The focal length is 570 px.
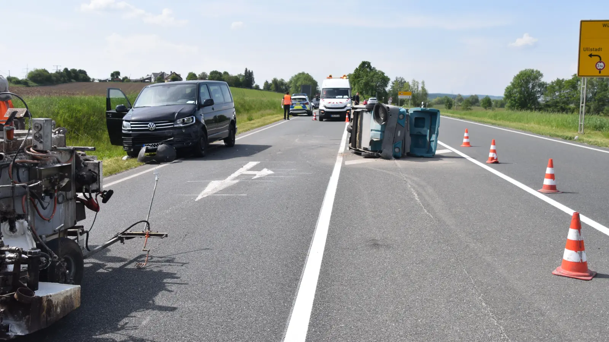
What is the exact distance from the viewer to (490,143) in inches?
781

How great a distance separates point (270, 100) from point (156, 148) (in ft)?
160

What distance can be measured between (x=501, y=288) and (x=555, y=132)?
23.9 meters

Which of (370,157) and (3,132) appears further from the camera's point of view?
(370,157)

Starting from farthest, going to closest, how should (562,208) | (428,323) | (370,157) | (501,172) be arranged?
(370,157) > (501,172) > (562,208) > (428,323)

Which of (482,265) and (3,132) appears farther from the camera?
(482,265)

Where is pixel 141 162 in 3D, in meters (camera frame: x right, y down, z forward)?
(-3.93, -0.20, 13.81)

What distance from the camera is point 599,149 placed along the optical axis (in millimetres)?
17875

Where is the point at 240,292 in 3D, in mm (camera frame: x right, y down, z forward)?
(-535, 1023, 4805)

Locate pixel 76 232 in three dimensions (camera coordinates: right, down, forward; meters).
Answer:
(-2.07, 0.56, 5.21)

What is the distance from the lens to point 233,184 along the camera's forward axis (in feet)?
34.6

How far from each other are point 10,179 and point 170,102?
38.6ft

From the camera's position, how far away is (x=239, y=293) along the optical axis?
15.7 ft

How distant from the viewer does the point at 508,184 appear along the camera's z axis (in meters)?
10.7

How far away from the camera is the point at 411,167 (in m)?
13.0

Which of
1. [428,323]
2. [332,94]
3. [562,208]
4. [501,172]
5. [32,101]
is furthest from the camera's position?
[332,94]

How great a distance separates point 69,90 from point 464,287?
25.8 meters

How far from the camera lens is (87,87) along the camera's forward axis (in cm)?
3222

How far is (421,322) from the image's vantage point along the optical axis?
4.18m

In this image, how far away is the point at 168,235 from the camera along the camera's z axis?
660cm

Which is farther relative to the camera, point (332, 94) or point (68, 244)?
point (332, 94)

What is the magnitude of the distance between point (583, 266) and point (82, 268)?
14.7 feet

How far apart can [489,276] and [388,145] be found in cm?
949
